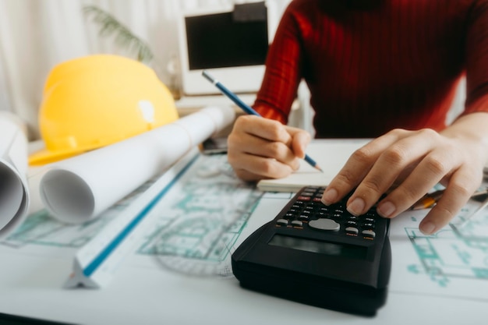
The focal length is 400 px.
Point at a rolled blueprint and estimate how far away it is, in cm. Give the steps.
Position in the image: (124, 166)
Edges: (44, 205), (233, 110)
Apparent size = √((233 − 44)² + (205 − 110)²) = 212 px
Physical size ≈ 24.9 cm
Distance = focal length × physical size ÷ apparent size = 400 × 24.9 ÷ 212 = 47.0 cm
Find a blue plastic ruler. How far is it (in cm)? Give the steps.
Position in the image: (122, 232)
Edges: (74, 287), (196, 148)
Apparent size = √((196 − 74)² + (287 − 148)²) = 185 px
Physical size ≈ 17.9 cm
Distance = focal length × physical size ÷ apparent size = 400 × 17.9 ÷ 185 = 38.7 cm
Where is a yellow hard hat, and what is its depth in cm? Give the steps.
Position in the image: (99, 104)
Edges: (40, 126), (163, 84)
Apparent size = √((163 − 40)² + (126 − 84)²) = 130 px
Physical size ≈ 20.4 cm
Distance = focal length × physical size ÷ apparent size = 400 × 20.4 ÷ 130 = 62.8 cm
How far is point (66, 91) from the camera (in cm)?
61.8
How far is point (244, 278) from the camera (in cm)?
34.1
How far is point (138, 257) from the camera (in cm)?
39.5
